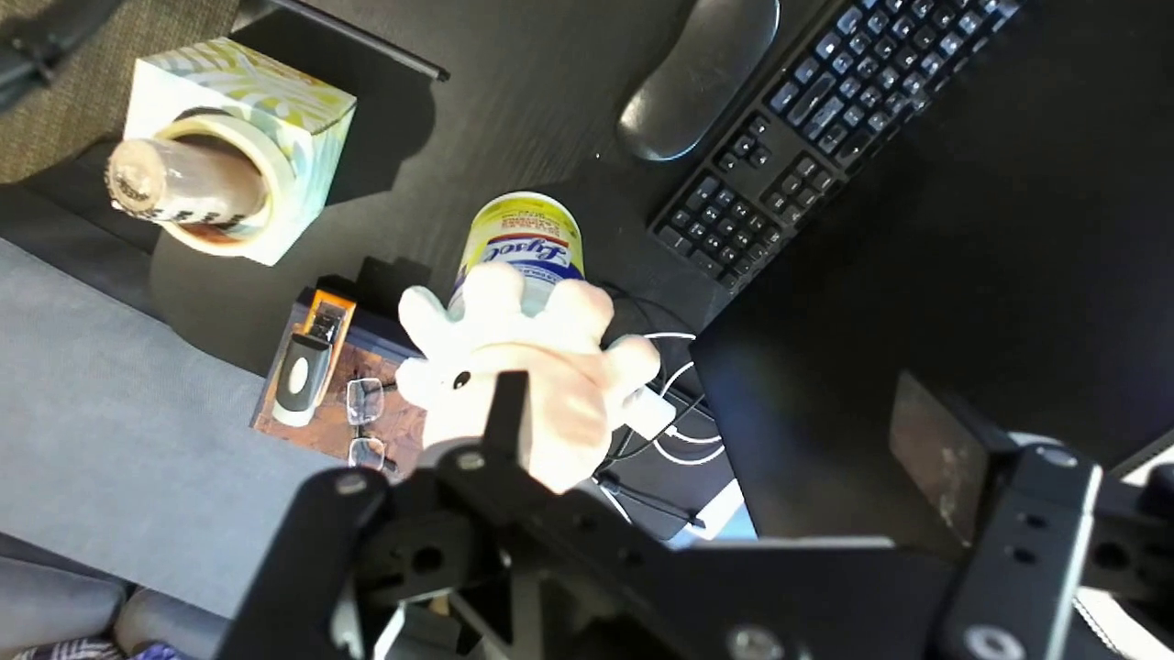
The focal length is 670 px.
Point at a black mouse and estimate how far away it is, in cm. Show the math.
Location: (697, 83)
Edges: (669, 52), (735, 97)
Size in pixels = sqrt((735 - 669)^2 + (97 - 52)^2) = 80 px
Actual size ≈ 6.3 cm
Distance from the camera = focal length * actual size / size in pixels = 670 * 6.3 / 80 = 52.8 cm
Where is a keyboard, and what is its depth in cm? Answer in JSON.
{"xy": [824, 120], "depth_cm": 57.3}
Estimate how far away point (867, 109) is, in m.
0.569
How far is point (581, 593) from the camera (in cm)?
8.5
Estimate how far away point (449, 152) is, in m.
0.600
